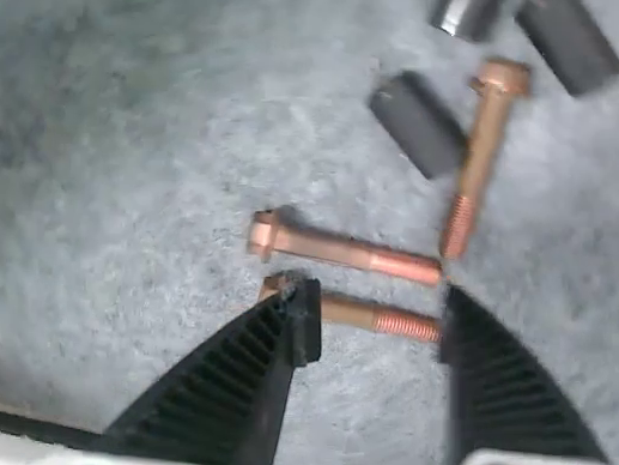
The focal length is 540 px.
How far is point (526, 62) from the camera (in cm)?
18.2
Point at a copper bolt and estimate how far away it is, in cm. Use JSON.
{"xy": [503, 79], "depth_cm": 17.0}
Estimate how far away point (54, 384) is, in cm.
23.7
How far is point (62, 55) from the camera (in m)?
0.179
